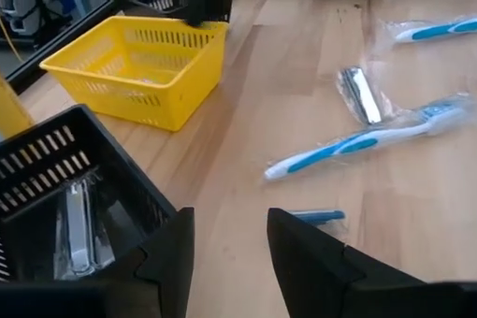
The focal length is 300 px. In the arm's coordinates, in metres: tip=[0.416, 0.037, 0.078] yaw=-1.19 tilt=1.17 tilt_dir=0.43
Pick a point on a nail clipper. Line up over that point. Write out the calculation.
Nail clipper: pixel (77, 229)
Going straight down, the gripper lands at: (242, 313)
Error right in the picture ≈ -0.107 m
Error up in the picture ≈ 0.056 m
Picture right, in the arm's axes = (cos(yaw), sin(yaw)) = (cos(-1.19), sin(-1.19)) = (0.372, -0.928)
Picture up, in the arm's axes = (-sin(yaw), cos(yaw)) = (0.928, 0.372)
Move = error right * picture right + error up * picture up = -0.107 * (0.372, -0.928) + 0.056 * (0.928, 0.372) = (0.012, 0.120) m
Target = tip + move = (0.416, 0.037) + (0.012, 0.120) = (0.428, 0.157) m
Length of the move = sqrt(0.012^2 + 0.120^2) = 0.121 m
Already lined up (within 0.02 m)? 0.121 >= 0.02, so no
